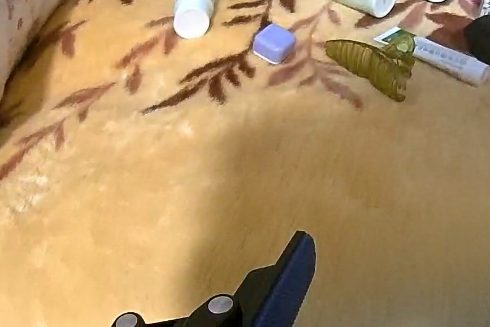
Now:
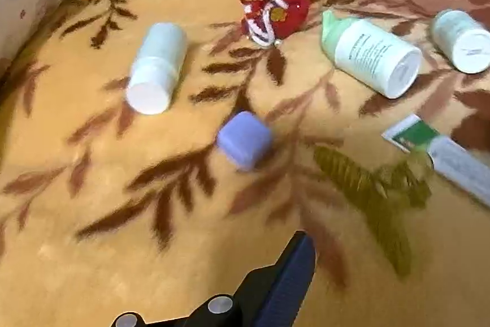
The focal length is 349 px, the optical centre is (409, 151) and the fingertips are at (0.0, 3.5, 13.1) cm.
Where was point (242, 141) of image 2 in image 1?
[274, 38]
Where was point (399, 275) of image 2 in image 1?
[399, 101]
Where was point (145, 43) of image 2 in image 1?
out of view
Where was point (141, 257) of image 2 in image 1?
[203, 112]
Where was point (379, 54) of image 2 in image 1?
out of view
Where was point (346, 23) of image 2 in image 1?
out of view
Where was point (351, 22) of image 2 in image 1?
out of view
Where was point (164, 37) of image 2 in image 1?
out of view
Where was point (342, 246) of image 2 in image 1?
[356, 91]
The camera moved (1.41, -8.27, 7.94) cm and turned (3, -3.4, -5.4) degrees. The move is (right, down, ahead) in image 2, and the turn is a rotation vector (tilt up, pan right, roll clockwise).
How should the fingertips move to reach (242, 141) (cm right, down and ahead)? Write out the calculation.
Match in image 1: (274, 38)
Lens distortion: too large to triangulate
Depth by eye ≈ 20.0 cm
Right of the camera ≈ -10.5 cm
Down from the camera ≈ -0.6 cm
Offset = (right, down, depth) - fingertips = (-10.5, -0.6, 20.0) - (0.0, 3.5, 13.1) = (-10.5, -4.1, 6.9) cm
Between the fingers? no
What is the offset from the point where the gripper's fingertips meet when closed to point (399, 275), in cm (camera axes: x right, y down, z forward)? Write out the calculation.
Match in image 1: (399, 101)
Lens distortion: small
Without the rotation = (399, 101) rotated by (-3, 3.4, 5.4) degrees = (424, 120)
Shift in y = 120 - 275 = -155 px
Pixels from centre = 120 - 151 = -31 px
Depth = (focal length · move down - pixels from centre · move ahead) / shift = (349 · (-8.27) - (-31) · 7.94) / (-155) = (-2886.23 - (-246.14)) / (-155) = -2640.09 / (-155) = 17.0 cm
Right of the camera ≈ -0.5 cm
Down from the camera ≈ 6.3 cm
Offset = (right, down, depth) - fingertips = (-0.5, 6.3, 17.0) - (0.0, 3.5, 13.1) = (-0.5, 2.8, 3.9) cm
Between the fingers? no
